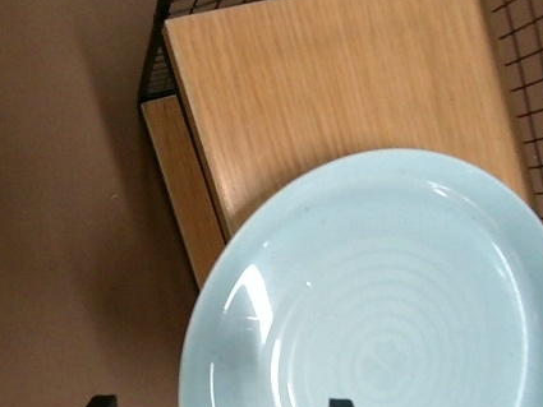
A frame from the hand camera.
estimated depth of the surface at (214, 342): 18.0 cm
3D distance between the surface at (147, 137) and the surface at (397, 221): 20.7 cm
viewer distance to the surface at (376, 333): 21.0 cm
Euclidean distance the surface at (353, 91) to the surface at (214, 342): 12.3 cm
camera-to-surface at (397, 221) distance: 21.2 cm
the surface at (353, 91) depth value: 22.1 cm
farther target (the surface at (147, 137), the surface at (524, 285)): The surface at (147, 137)
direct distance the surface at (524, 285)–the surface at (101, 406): 19.1 cm
